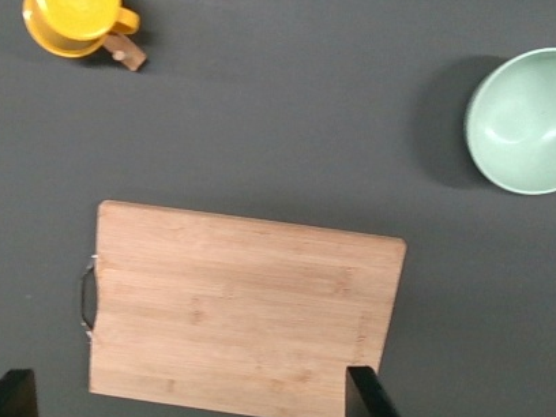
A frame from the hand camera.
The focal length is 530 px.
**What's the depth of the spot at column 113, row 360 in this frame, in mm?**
605 millimeters

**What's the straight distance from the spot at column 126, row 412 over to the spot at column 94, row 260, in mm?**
200 millimeters

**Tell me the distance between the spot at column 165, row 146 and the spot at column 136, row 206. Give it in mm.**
72 millimeters

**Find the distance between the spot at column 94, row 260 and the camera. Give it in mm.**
580 millimeters

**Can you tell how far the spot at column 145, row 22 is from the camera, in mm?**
514 millimeters

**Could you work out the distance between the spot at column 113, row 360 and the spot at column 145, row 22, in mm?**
380 millimeters

